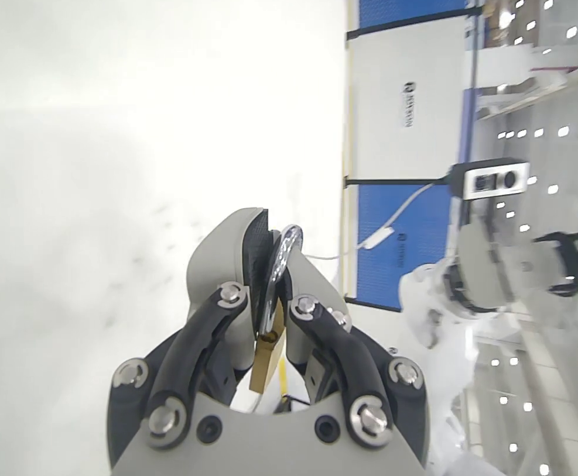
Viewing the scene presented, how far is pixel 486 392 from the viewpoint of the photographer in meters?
5.323

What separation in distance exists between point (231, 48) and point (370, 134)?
292.8 centimetres

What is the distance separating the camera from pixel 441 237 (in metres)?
2.853

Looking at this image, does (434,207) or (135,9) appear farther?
(434,207)

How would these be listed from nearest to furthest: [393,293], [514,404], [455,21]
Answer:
[455,21], [393,293], [514,404]

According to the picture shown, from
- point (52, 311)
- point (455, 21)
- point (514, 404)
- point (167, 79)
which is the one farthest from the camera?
point (514, 404)

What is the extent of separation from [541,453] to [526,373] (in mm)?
1391

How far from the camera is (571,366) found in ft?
17.861

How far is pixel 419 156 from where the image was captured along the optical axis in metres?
2.718

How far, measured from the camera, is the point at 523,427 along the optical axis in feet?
15.645

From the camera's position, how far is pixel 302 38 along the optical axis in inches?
14.53

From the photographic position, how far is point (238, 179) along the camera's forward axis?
27.9 cm

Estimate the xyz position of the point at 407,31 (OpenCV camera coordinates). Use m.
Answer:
(1.051, -1.820, 2.413)

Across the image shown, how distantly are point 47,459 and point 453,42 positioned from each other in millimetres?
3182

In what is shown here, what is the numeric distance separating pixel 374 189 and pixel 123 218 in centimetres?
310.6

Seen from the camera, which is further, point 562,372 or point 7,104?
point 562,372

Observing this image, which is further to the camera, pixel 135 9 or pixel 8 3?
pixel 135 9

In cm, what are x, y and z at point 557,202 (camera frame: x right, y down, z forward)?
(563.8, -74.0, 578.6)

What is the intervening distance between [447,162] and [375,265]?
1.318m

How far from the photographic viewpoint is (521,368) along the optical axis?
544.9cm

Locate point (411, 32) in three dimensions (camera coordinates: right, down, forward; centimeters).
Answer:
(108.3, -180.8, 240.3)

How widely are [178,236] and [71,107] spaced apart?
109 millimetres

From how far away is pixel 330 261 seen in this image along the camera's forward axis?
671 millimetres
